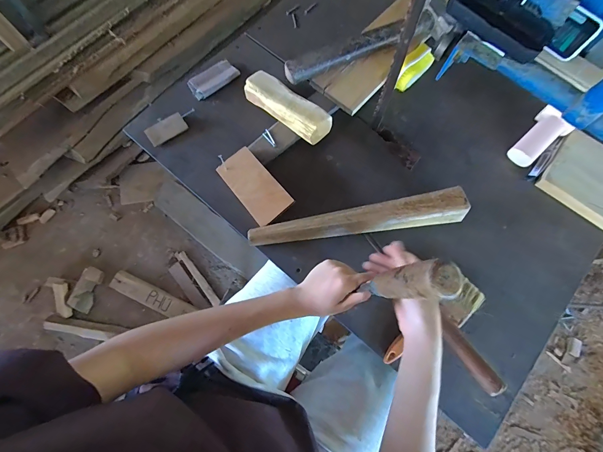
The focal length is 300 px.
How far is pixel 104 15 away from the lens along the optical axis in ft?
3.560

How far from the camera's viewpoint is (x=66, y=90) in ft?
3.584

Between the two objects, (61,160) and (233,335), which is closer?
(233,335)

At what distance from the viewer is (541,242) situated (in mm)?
539

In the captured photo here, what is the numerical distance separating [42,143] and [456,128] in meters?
1.397

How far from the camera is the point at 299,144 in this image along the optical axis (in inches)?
21.86

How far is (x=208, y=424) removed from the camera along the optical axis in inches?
13.14

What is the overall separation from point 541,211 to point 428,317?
1.220 feet

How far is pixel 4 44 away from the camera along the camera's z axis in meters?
1.001

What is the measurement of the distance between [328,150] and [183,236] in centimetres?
88.1

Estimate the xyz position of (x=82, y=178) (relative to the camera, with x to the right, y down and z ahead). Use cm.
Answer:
(-88.3, -19.1, 121.9)

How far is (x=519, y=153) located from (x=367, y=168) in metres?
0.283

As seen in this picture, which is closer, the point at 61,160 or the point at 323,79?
the point at 323,79

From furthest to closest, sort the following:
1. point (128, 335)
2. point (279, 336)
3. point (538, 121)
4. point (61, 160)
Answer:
point (61, 160) → point (538, 121) → point (279, 336) → point (128, 335)

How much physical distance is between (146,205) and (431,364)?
124.7cm

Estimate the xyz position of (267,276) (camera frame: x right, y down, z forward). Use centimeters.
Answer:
(-5.8, 8.6, 51.9)

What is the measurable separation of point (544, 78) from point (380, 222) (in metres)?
0.263

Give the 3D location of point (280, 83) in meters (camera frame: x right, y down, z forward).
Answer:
(-0.038, -0.255, 0.544)

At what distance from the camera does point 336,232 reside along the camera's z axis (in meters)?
0.500

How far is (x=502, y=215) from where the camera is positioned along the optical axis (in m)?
0.549

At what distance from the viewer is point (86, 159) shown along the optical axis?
1215 mm

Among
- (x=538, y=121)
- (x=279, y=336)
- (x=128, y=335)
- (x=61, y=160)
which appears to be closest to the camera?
(x=128, y=335)

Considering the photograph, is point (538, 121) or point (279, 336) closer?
point (279, 336)
